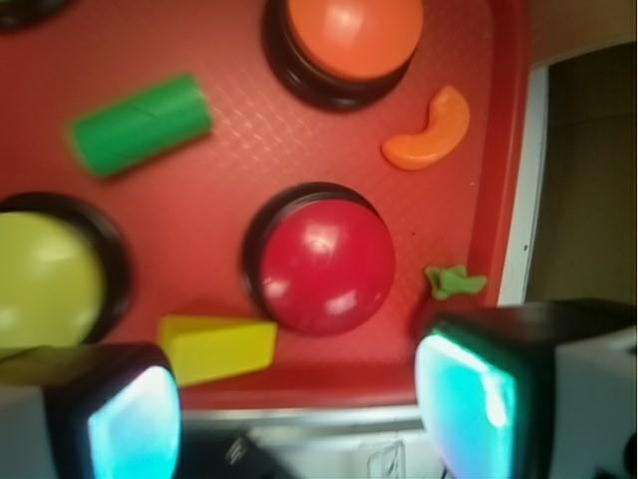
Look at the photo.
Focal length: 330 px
<question>need distance the point at 85,305 to the point at 281,202
Give it in centimeters.</question>
<answer>Close to 10.4 centimeters.</answer>
<question>Estimate the distance from the camera to the point at 512,138. Give it in centimeters.</question>
<answer>It's roughly 20.2 centimeters from the lens.</answer>
<question>How far away from the viewer does the point at 206,324 sit? Give it in centimeters.</question>
<answer>Around 18.1 centimeters.</answer>
<question>Range to the point at 303,315? Give it in centimeters.</question>
<answer>I'd say 16.2 centimeters.</answer>
<question>Can you tell how far the point at 320,56 is from the camera? Give it in centimeters.</question>
<answer>Around 15.2 centimeters.</answer>
<question>What's the distance from my viewpoint to the point at 318,156? Give it in centimeters.</question>
<answer>It's roughly 19.0 centimeters from the lens.</answer>
<question>What's the depth of the point at 281,202 in this frame? Give it in centimeters.</question>
<answer>Its depth is about 17.2 centimeters.</answer>
<question>What's the depth to the point at 85,305? Give it in centimeters.</question>
<answer>Somewhere near 14.4 centimeters.</answer>
